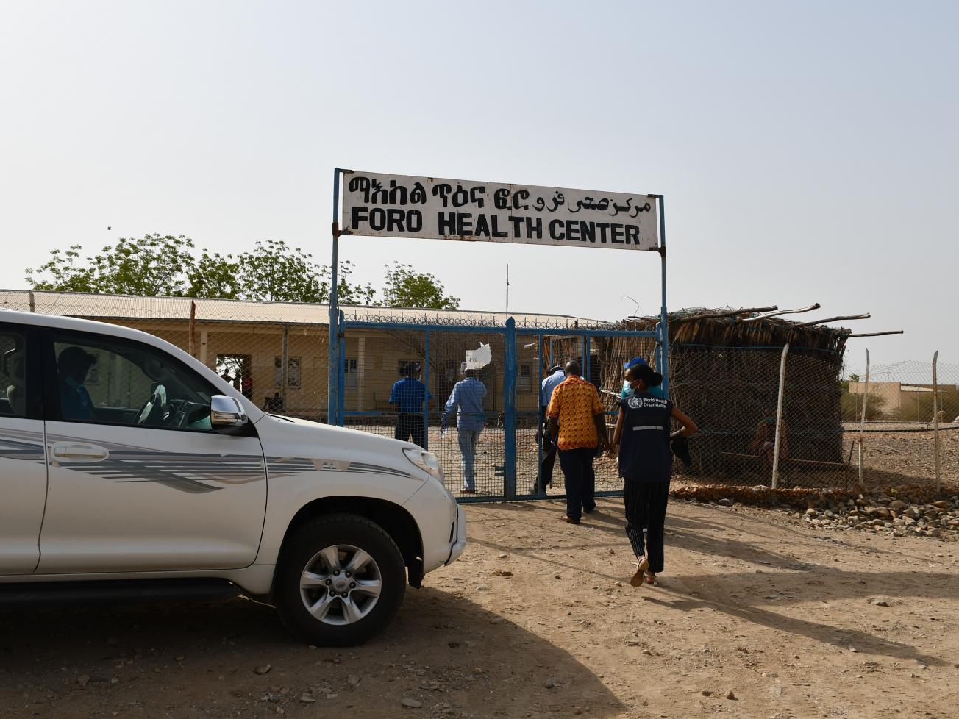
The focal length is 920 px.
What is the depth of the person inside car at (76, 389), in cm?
473.4
